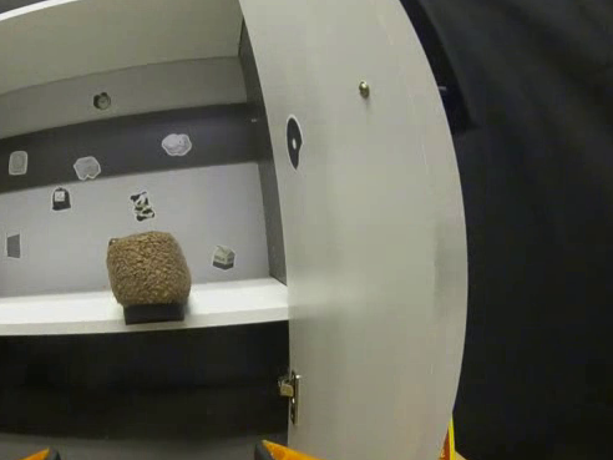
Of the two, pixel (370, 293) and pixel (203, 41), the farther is pixel (203, 41).
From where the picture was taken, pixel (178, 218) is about 0.63 meters away.
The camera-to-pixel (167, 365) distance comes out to 0.59 meters.
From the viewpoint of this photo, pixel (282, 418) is 0.49 meters away.
